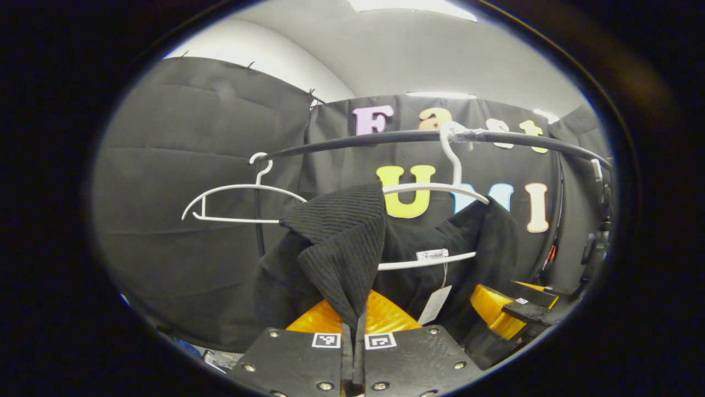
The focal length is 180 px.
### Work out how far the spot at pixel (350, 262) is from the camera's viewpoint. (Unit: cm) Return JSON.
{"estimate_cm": 10.5}

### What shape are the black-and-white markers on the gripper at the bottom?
Roughly square

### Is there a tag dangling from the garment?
Yes, a pale tag is dangling from it.

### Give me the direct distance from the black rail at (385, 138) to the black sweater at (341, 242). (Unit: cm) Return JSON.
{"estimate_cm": 22.1}

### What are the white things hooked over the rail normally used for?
They are hangers, used for hanging up clothes.

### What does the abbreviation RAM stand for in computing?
Random access memory

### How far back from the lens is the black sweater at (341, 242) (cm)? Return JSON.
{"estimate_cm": 10.7}

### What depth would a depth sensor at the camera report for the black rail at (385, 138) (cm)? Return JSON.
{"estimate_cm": 26.2}

